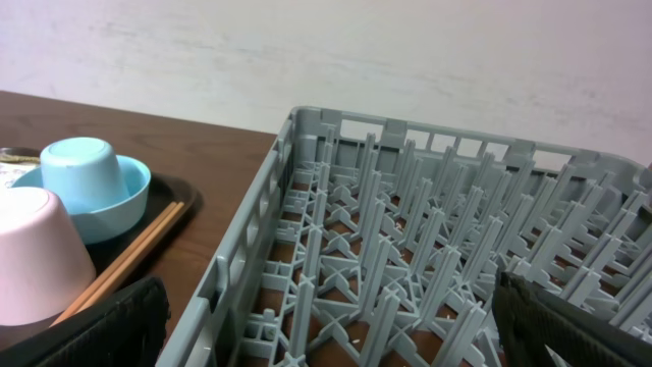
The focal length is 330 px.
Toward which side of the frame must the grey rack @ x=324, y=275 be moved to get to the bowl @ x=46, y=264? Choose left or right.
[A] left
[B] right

A

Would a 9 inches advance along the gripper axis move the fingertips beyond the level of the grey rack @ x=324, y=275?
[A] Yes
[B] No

A

